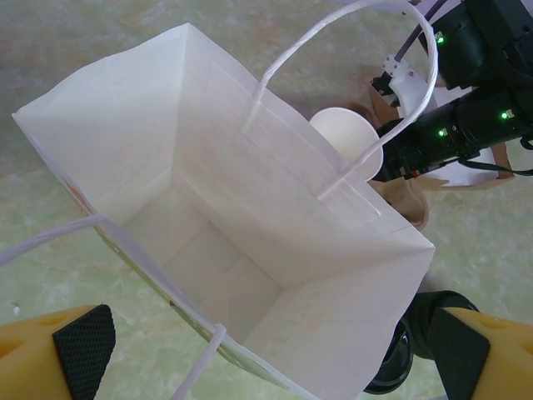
Moving forward 100 millimeters along where it's aimed, does the hand stay short of the bag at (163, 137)?
[1] Yes
[2] No
Answer: [1]
Left or right of the claw is the bag?
[1] right
[2] left
Answer: [2]
